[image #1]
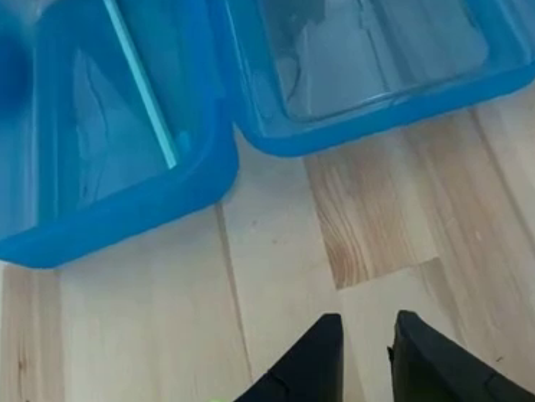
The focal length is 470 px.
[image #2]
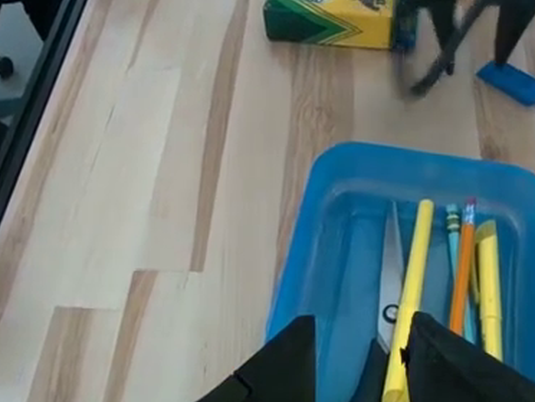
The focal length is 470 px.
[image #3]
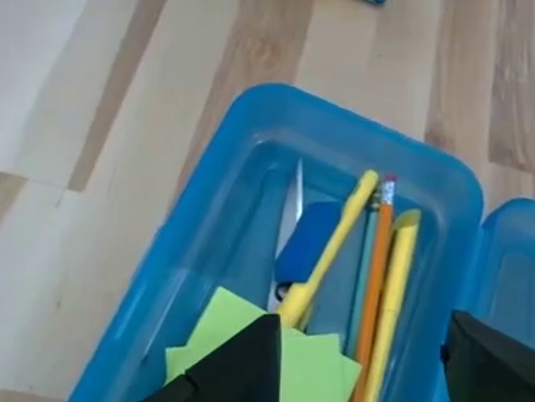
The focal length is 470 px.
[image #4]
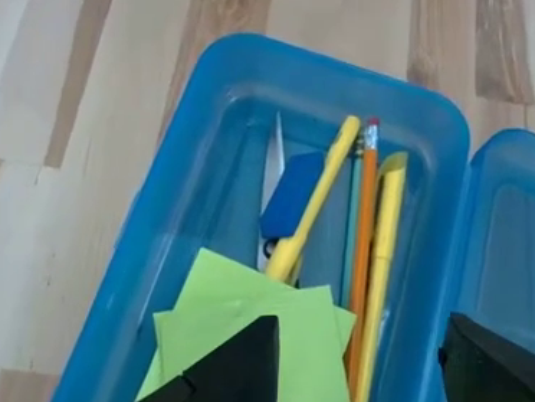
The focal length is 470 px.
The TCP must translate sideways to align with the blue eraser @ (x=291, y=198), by 2.4cm left.
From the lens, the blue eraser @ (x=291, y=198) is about 23.5cm away.
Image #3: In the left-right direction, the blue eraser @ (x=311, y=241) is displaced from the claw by 1.4cm left.
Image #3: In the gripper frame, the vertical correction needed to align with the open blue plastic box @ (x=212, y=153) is 2.2cm up.
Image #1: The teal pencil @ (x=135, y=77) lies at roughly 26.0cm from the camera.
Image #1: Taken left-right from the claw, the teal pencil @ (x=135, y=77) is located 11.3cm left.
